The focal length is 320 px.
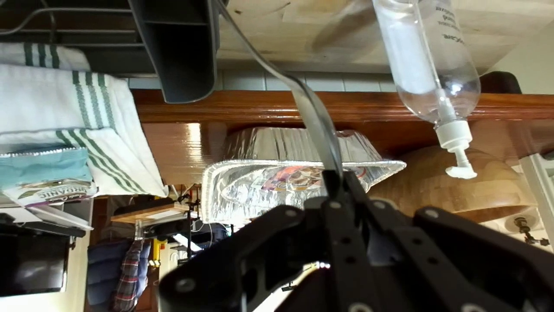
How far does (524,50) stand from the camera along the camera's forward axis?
59.9 centimetres

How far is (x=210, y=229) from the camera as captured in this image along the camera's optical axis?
232.3 centimetres

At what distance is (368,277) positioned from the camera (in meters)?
0.079

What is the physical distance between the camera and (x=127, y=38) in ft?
1.145

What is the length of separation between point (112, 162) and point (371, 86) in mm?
484

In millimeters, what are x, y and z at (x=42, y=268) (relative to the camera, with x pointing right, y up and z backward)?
(-1896, -892, -2548)

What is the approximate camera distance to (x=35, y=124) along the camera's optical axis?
0.329 m

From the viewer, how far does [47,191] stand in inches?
15.16

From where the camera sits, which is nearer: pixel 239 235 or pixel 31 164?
pixel 239 235

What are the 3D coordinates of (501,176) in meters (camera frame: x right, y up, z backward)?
(0.311, -0.027, -0.444)

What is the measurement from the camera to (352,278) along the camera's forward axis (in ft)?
0.258

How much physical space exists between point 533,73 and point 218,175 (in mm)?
668

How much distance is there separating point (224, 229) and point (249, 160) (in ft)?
7.132

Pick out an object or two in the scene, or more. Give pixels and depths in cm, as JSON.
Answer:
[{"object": "holder", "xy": [186, 65], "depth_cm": 30.2}, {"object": "spoon", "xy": [318, 119], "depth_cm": 16.9}]

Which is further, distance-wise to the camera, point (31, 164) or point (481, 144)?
point (481, 144)

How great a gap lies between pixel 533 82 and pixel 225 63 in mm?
627

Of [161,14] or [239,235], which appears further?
[161,14]

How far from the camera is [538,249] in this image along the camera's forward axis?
0.100 meters
